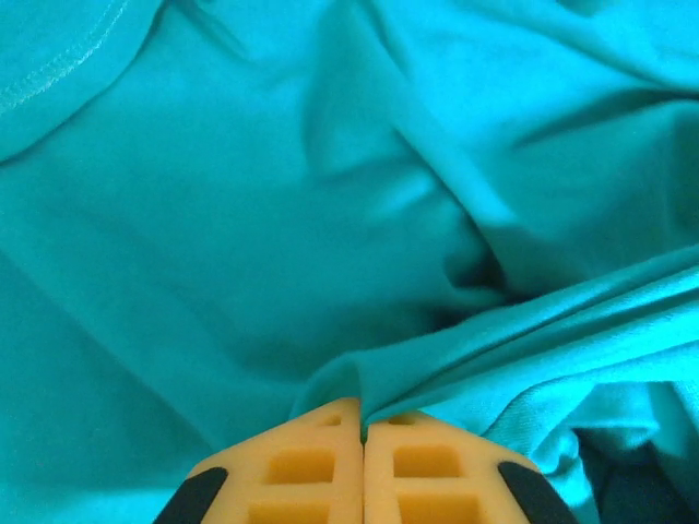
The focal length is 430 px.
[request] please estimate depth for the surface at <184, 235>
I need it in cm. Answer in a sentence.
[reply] The distance from the camera to the surface at <184, 235> comes out to 13.6 centimeters.
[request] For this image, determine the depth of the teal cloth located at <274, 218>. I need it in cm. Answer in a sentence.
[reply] The teal cloth located at <274, 218> lies at roughly 13.7 centimeters from the camera.
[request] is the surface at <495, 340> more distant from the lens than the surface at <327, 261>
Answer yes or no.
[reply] no
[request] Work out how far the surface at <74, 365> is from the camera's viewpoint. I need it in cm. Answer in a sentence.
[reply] The surface at <74, 365> lies at roughly 12.5 centimeters from the camera.
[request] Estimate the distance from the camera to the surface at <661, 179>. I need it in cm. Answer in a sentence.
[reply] Relative to the camera, the surface at <661, 179> sits at a depth of 13.5 centimeters.
